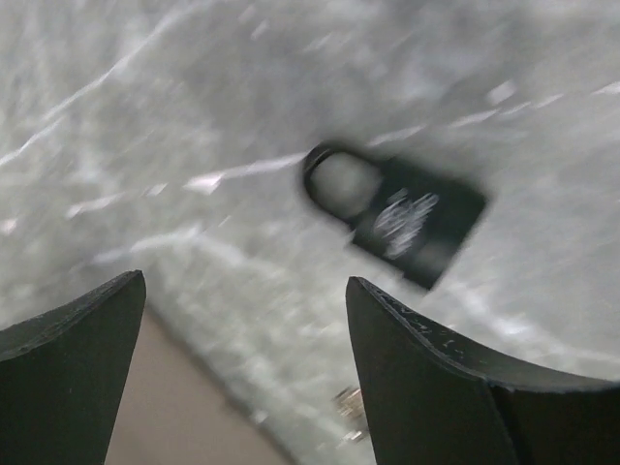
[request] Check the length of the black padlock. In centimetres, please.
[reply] 9.1 centimeters
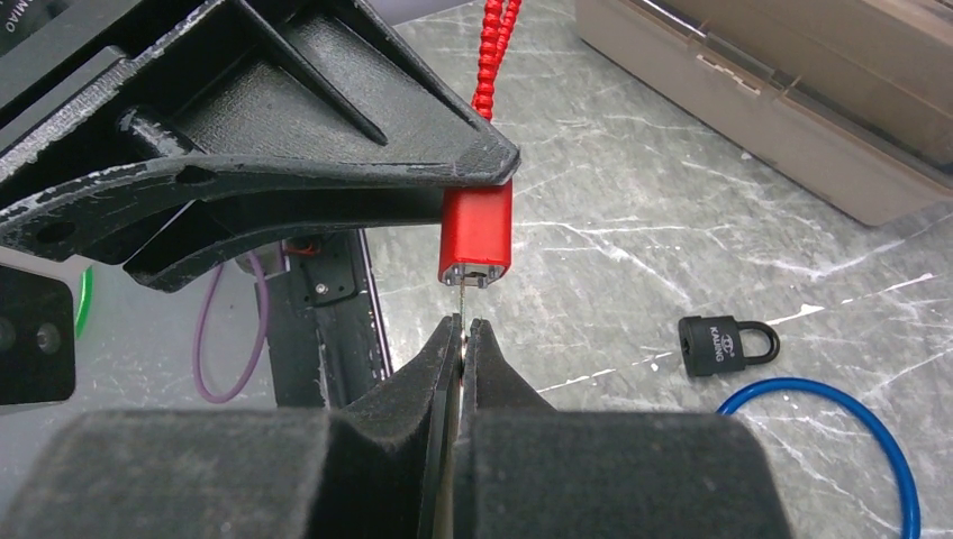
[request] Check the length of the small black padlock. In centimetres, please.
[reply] 9.1 centimeters
